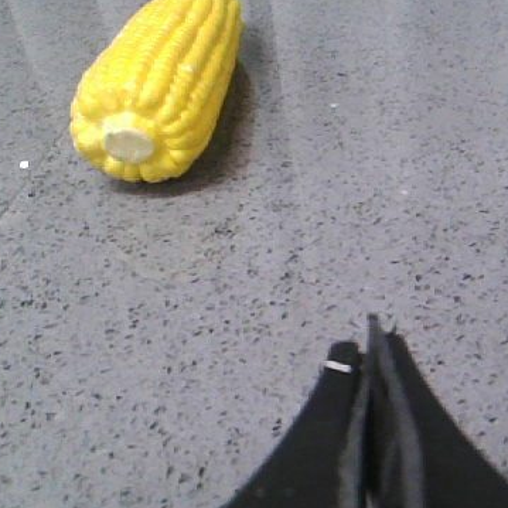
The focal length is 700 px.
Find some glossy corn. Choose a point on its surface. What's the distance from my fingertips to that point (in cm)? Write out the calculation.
Where the fingertips would meet: pixel (375, 392), depth ~ 11.7 cm
Glossy corn: pixel (150, 98), depth ~ 24.4 cm
Ahead = object depth - fingertip depth = 24.4 - 11.7 = 12.7 cm
Right of the fingertips ~ -7.5 cm
Down from the fingertips ~ -6.8 cm
Distance = sqrt(ahead**2 + right**2 + down**2) = sqrt(12.7**2 + (-7.5)**2 + (-6.8)**2) = 16.2 cm
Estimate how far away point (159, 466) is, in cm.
16.6
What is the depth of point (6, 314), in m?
0.214
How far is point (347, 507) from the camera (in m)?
0.069
